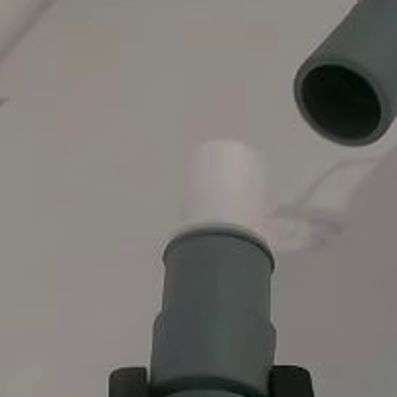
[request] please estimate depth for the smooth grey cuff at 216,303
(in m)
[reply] 0.178
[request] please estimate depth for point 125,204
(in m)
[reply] 0.472
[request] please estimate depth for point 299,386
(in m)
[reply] 0.168
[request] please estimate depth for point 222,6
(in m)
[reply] 0.660
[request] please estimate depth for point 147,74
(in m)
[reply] 0.599
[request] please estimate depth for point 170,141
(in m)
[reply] 0.519
